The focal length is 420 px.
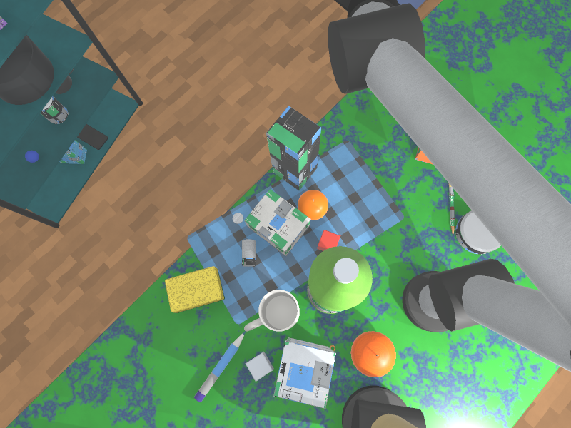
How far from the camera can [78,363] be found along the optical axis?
801mm

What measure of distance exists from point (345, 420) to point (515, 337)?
1.248ft

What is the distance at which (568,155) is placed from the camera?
871 mm

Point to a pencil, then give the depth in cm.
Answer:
(452, 208), 84.3 cm

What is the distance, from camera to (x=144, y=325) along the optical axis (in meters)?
0.81

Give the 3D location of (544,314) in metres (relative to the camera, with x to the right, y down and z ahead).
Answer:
(0.251, 0.097, 0.411)

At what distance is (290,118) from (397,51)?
0.892 ft

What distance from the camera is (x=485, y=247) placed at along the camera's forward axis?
79.4cm

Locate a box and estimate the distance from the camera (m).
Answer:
(278,222), 0.794 m

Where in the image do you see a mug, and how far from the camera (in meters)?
(276,312), 0.806 meters

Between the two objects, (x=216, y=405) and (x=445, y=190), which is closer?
(x=216, y=405)

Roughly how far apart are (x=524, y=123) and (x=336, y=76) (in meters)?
0.57

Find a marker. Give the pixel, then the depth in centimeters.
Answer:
(218, 369), 77.4 centimeters

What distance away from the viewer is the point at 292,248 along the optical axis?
0.84 m

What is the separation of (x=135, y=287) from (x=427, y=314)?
117.6 cm

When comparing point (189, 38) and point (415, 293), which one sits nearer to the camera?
point (415, 293)

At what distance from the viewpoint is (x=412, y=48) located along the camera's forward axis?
1.518 feet

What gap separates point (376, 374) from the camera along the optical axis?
0.72 m

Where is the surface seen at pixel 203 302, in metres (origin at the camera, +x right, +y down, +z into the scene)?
(-0.153, 0.164, 0.785)

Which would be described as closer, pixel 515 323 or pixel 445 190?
pixel 515 323

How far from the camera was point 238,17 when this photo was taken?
1.89 metres
